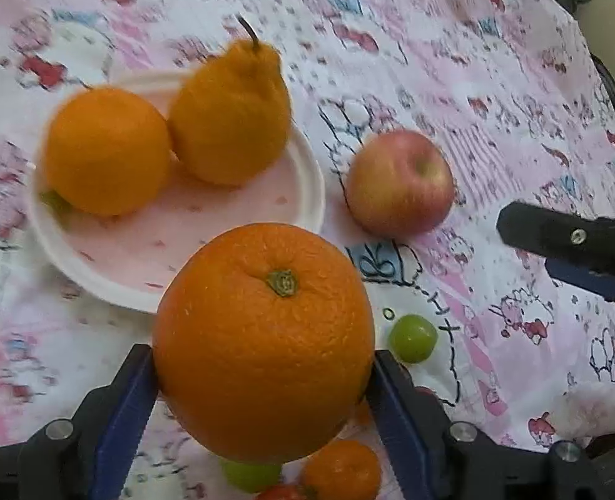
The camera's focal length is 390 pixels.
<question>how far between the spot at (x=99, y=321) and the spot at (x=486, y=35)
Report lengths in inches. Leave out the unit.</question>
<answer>27.5</answer>
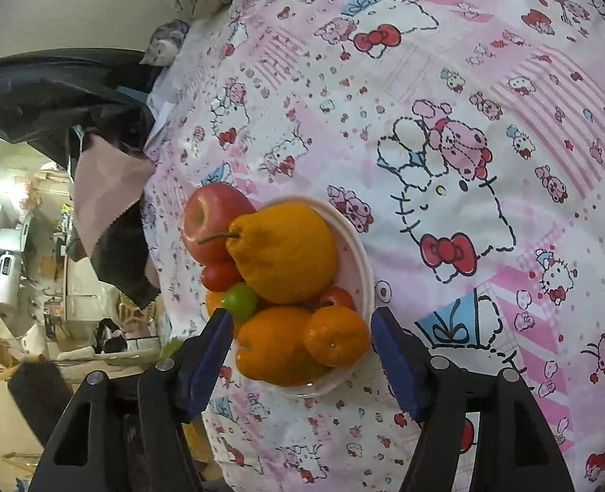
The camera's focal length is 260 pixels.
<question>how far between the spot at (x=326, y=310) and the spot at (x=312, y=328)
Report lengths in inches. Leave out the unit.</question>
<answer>0.6</answer>
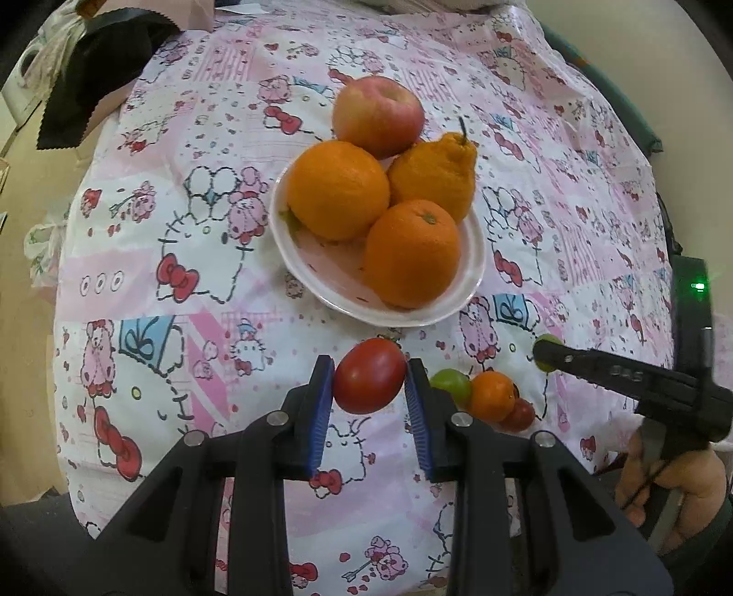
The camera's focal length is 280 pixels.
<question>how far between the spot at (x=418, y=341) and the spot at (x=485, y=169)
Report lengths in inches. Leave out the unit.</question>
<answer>10.3</answer>
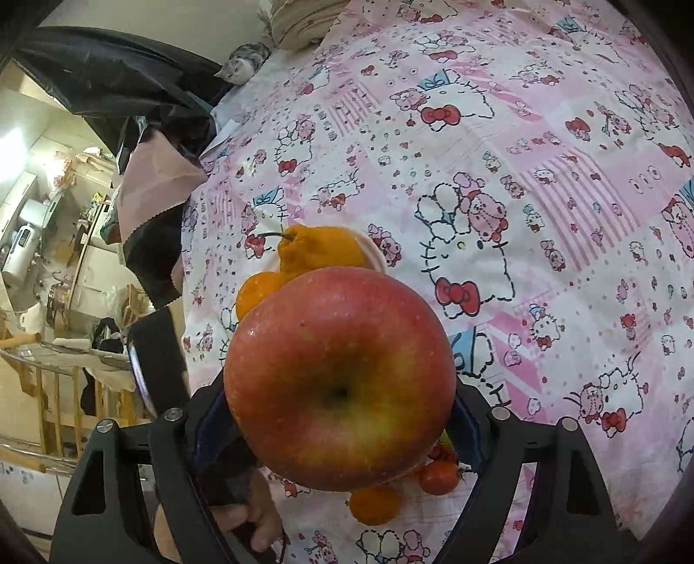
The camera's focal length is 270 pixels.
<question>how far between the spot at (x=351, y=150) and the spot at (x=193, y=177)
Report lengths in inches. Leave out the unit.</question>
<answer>17.8</answer>
